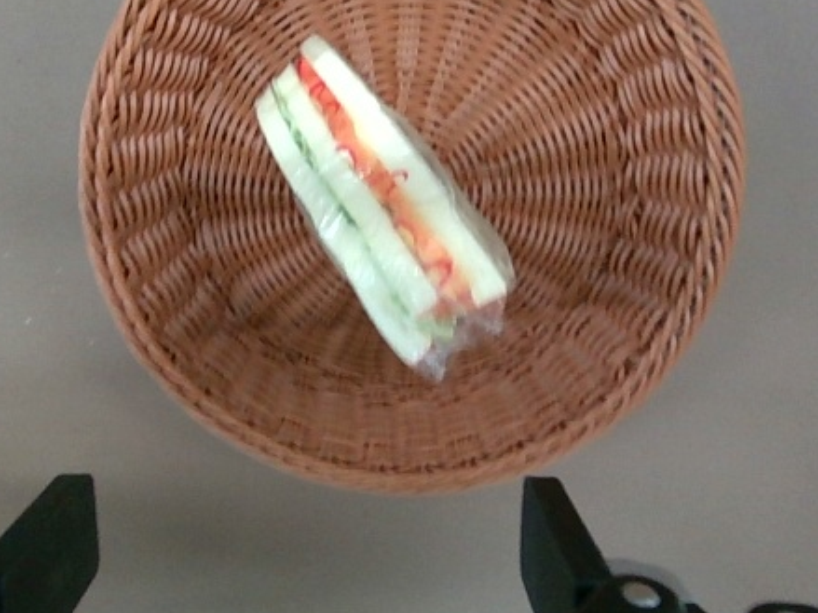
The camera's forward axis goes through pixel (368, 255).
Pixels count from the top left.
[request] pos of the sandwich relative to cam, x right, y down, z forward, in inches
[reply] (0.2, -0.9, 10.9)
